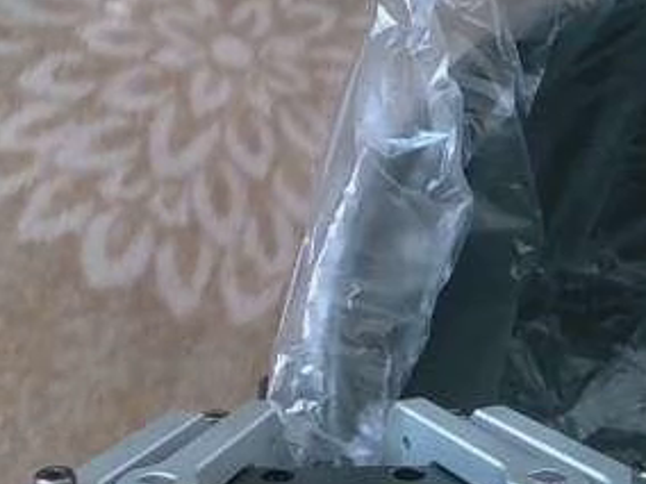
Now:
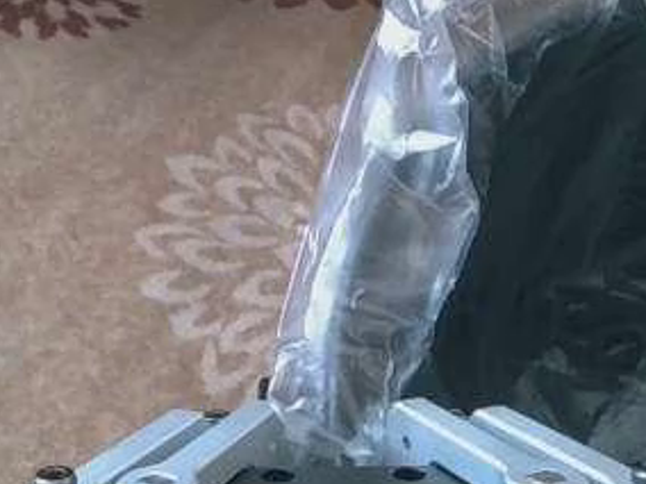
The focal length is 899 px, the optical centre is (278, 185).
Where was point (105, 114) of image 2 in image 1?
out of view
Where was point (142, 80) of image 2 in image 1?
out of view
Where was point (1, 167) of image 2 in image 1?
out of view
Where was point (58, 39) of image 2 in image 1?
out of view
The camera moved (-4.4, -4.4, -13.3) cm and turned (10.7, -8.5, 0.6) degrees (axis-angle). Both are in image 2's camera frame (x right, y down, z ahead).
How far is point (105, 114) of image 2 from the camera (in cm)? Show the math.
In image 1: out of view, so can't triangulate
Depth by eye ≈ 84.6 cm
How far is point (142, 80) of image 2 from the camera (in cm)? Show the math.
In image 1: out of view, so can't triangulate
Depth by eye ≈ 89.0 cm
